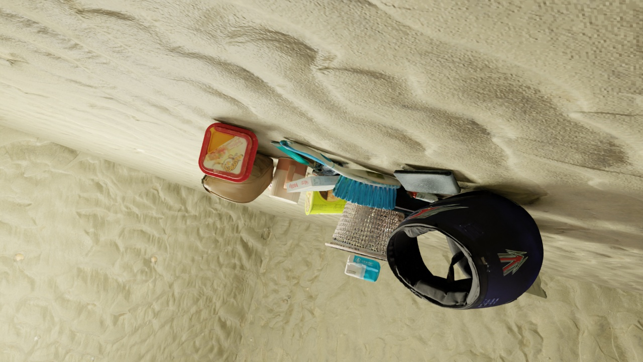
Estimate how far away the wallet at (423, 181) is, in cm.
95.1
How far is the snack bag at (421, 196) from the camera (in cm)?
112.5
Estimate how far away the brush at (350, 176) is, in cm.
104.9
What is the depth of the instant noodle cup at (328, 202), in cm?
145.6
